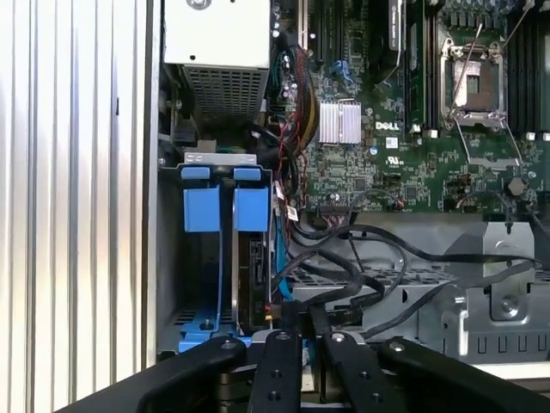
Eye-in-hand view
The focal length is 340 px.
camera to the green motherboard at (386, 163) distance pls
Measure in centimetres. Answer in JSON.
=> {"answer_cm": 36.4}
camera to the grey metal power-supply box at (219, 35) distance pls
Measure in centimetres. Answer in JSON.
=> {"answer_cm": 20.0}
camera to the disk at (250, 214) distance pls
Measure in centimetres. Answer in JSON.
=> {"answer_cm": 21.0}
camera to point (290, 340) distance pls
Measure in centimetres. Answer in JSON.
=> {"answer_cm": 11.0}
camera to point (186, 112) distance pls
Measure in centimetres. Answer in JSON.
=> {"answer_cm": 23.5}
